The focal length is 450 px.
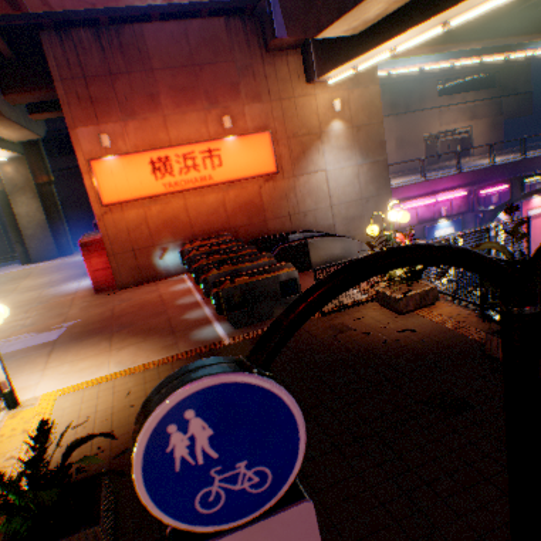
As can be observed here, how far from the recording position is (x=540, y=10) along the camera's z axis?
82.2 feet

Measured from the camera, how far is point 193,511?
4.74 ft

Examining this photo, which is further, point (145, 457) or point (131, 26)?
point (131, 26)

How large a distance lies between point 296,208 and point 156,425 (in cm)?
1818

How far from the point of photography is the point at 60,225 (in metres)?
29.5

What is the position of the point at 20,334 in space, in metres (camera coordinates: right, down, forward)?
(-7.52, 1.98, 14.33)

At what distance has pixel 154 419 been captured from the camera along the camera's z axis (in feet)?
4.44

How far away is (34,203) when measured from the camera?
2853 centimetres

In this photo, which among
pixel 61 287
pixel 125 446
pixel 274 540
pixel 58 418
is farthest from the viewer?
pixel 61 287

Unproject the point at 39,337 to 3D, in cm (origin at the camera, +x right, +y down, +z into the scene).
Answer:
(-666, 198, 1366)

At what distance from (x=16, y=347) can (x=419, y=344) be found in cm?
1099

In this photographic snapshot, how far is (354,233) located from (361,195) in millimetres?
1703

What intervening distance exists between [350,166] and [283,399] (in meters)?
19.1

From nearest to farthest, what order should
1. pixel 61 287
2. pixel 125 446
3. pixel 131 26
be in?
pixel 125 446 < pixel 131 26 < pixel 61 287

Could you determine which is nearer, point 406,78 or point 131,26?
point 131,26

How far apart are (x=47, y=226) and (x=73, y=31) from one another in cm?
1563

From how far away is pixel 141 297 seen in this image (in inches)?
626

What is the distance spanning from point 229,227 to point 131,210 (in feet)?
12.2

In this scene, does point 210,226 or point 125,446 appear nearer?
point 125,446

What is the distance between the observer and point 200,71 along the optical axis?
56.6 ft

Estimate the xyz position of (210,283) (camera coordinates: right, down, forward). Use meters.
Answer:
(-1.58, 0.38, 12.46)

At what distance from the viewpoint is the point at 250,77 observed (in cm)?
1780

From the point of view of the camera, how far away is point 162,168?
17274mm
